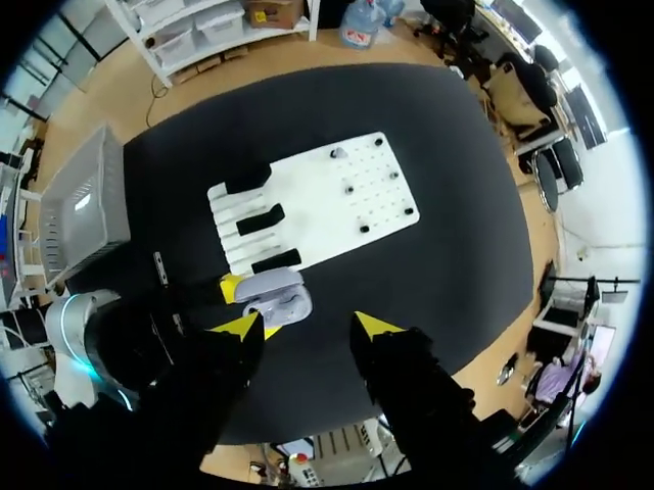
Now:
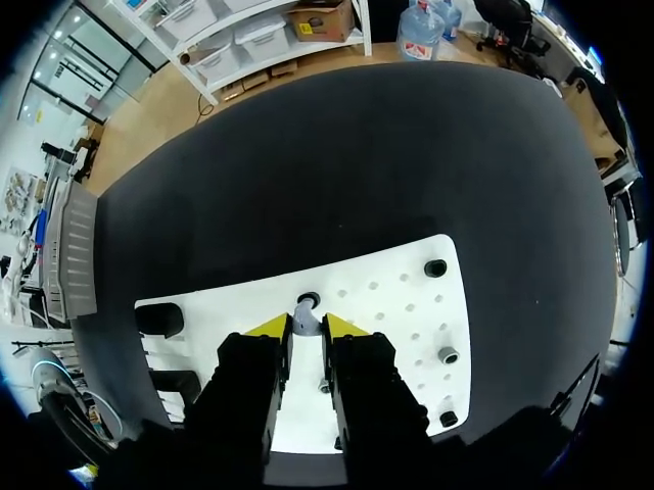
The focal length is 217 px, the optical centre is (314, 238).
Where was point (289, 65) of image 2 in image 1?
[241, 50]
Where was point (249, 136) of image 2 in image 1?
[288, 95]
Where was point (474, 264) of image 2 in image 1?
[397, 145]
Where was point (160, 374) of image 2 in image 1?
[250, 218]
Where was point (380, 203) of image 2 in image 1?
[355, 123]
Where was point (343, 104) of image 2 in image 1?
[334, 85]
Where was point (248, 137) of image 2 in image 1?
[288, 95]
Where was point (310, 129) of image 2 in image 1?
[320, 94]
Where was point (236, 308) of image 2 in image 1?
[300, 165]
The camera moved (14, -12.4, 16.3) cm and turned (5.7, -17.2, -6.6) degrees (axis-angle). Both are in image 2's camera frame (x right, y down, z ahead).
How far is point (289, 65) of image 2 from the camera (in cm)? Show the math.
Match in image 1: (241, 50)
Lens distortion: too large to triangulate
Estimated depth: about 111.5 cm
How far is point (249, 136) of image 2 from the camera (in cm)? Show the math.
Match in image 1: (288, 95)
Lens distortion: too large to triangulate
Estimated depth: about 17.5 cm
